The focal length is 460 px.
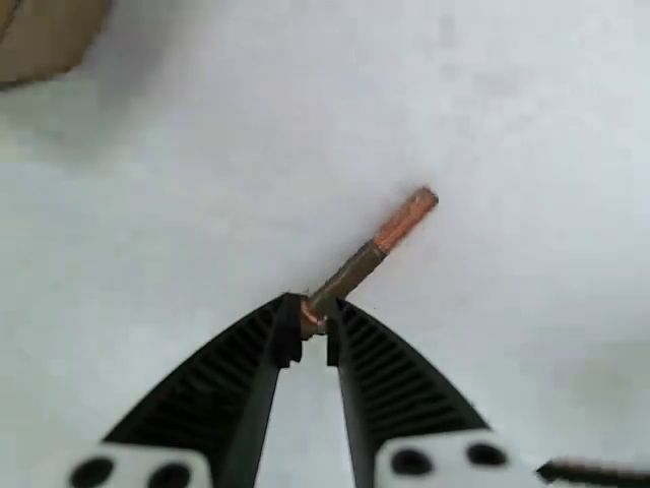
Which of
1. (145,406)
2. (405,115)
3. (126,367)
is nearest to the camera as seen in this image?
(145,406)

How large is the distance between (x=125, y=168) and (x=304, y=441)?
0.519 feet

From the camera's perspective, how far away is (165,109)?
15.8 centimetres

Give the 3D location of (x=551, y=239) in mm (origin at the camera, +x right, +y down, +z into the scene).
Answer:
(90, -1, 183)

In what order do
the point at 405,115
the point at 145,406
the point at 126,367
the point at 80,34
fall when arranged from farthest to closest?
the point at 126,367 > the point at 405,115 > the point at 80,34 > the point at 145,406

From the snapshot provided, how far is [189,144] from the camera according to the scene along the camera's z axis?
164 mm

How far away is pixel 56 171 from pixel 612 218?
0.693 ft

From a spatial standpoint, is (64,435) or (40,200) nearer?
(40,200)

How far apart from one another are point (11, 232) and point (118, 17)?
94 mm

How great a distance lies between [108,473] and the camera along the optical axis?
72 millimetres

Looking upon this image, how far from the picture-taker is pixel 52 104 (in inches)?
6.18

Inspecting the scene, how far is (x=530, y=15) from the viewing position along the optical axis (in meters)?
0.15

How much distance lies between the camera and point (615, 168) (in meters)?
0.17

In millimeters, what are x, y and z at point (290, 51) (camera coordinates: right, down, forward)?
(-11, -63, 150)

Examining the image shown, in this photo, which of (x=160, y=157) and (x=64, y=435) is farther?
(x=64, y=435)

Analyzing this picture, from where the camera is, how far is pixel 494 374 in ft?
0.71

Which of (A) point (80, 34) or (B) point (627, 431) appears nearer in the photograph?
(A) point (80, 34)

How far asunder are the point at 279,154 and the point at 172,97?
4.1 centimetres

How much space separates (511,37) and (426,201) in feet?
0.20

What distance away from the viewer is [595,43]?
151 millimetres

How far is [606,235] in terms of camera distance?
0.18m

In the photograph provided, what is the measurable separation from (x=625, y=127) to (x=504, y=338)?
98mm

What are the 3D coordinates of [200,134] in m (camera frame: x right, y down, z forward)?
(-0.044, -0.038, 0.162)
